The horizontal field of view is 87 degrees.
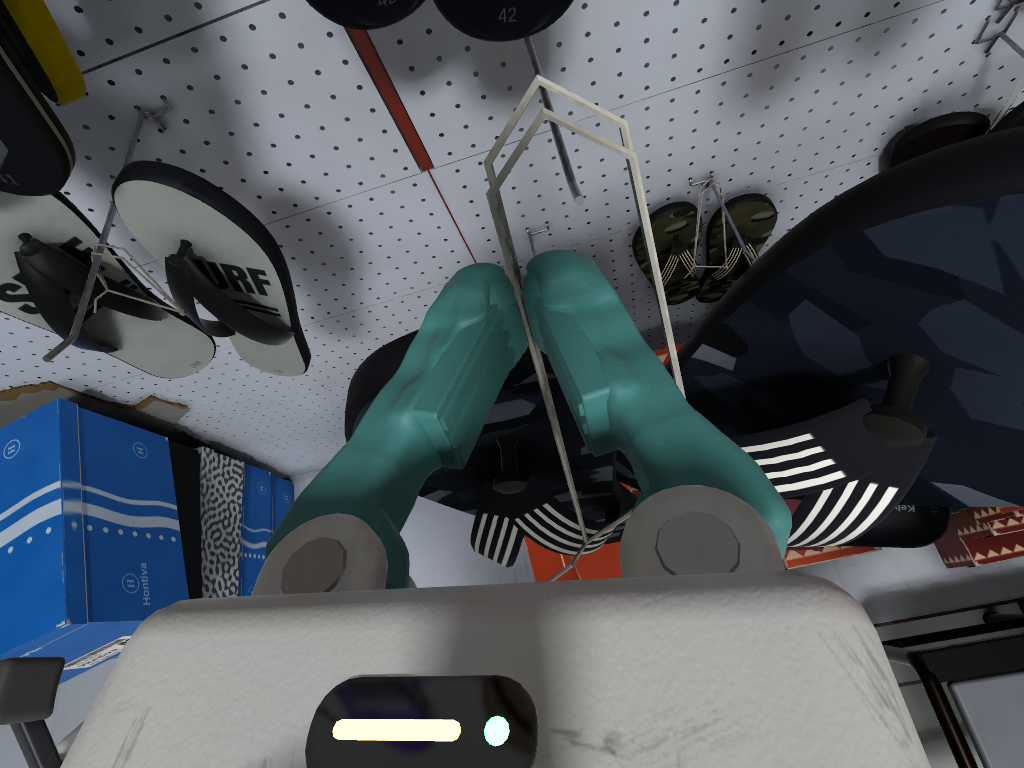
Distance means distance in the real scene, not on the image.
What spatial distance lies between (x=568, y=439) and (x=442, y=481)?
5.8cm

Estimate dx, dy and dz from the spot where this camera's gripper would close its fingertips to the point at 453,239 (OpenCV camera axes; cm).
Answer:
(-7.8, -16.4, 56.8)

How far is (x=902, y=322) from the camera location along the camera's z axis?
0.348 ft

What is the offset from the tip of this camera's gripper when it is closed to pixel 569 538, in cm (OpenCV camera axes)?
(1.8, 7.6, 7.5)

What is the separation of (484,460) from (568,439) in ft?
0.109

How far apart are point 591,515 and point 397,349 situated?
0.171 meters

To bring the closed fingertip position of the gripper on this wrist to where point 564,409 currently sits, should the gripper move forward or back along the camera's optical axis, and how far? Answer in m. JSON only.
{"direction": "forward", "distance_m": 0.045}

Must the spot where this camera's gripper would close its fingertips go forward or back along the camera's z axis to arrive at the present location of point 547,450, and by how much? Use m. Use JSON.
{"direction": "forward", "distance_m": 0.074}

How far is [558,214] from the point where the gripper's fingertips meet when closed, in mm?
595

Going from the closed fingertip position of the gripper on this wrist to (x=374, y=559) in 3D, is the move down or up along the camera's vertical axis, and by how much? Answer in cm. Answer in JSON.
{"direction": "down", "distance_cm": 4.3}

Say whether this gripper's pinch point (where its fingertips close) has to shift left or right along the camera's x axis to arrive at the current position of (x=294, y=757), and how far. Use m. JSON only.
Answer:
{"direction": "left", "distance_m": 0.021}

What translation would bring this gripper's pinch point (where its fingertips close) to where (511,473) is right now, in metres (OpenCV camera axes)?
(-0.003, 0.048, 0.050)

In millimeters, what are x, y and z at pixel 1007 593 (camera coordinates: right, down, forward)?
(884, 374, 967)

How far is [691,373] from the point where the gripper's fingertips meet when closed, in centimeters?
6.6

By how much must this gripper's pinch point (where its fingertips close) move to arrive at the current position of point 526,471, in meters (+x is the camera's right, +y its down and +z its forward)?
(0.002, 0.054, 0.092)

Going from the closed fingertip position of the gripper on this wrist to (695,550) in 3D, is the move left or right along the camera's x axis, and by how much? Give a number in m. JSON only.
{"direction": "right", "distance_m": 0.018}

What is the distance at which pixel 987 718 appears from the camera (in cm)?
74.8

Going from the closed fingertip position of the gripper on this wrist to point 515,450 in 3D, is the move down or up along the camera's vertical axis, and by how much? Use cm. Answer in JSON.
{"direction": "down", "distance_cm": 4.2}

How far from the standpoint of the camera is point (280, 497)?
4.318ft

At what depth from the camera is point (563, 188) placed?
64.2 centimetres
